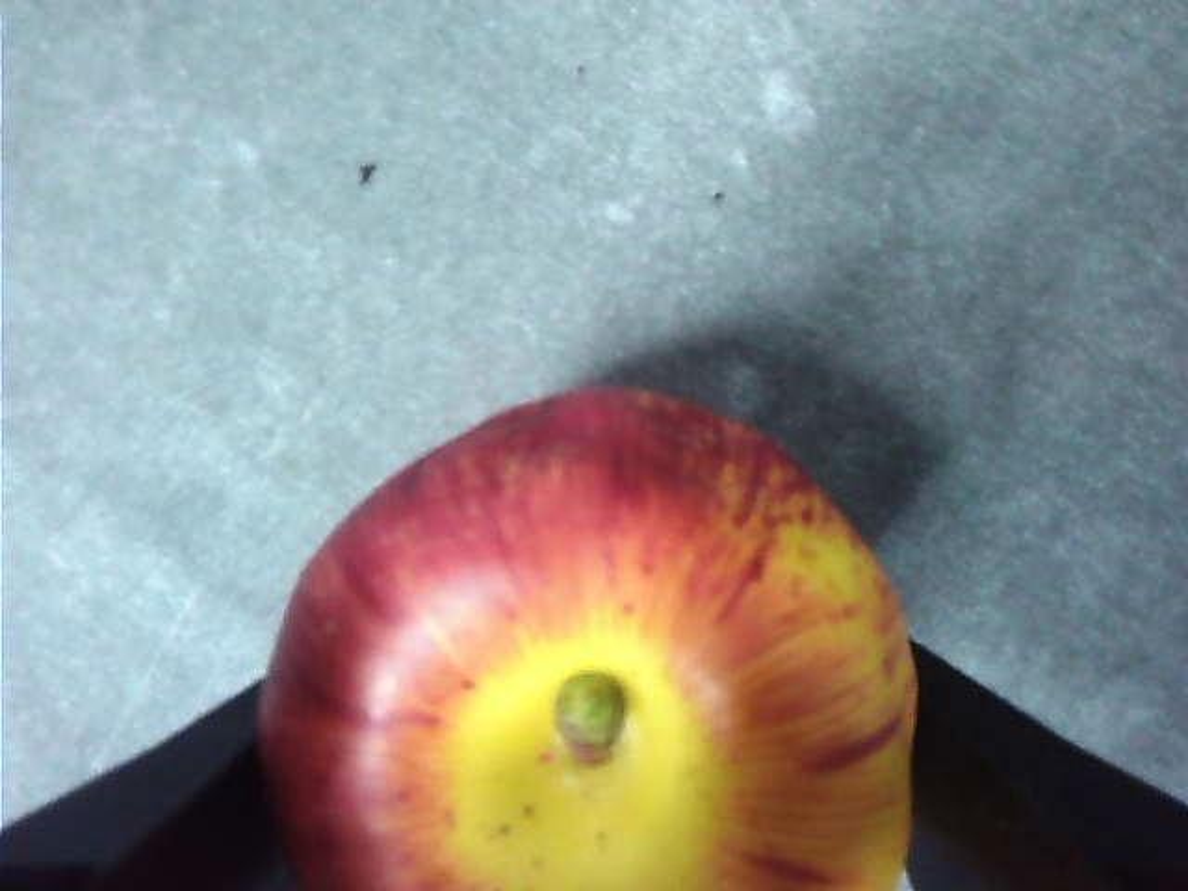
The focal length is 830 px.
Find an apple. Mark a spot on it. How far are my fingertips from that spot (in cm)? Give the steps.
Where the fingertips would meet: pixel (615, 643), depth ≈ 12.3 cm
Apple: pixel (594, 671), depth ≈ 7.5 cm
Ahead = object depth - fingertip depth = 7.5 - 12.3 = -4.8 cm
Right of the fingertips ≈ -0.2 cm
Down from the fingertips ≈ -0.9 cm
Straight-line distance = √(ahead² + right² + down²) = √((-4.8)² + (-0.2)² + (-0.9)²) = 4.9 cm
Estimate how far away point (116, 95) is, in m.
0.141
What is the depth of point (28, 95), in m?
0.143
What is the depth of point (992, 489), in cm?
12.8
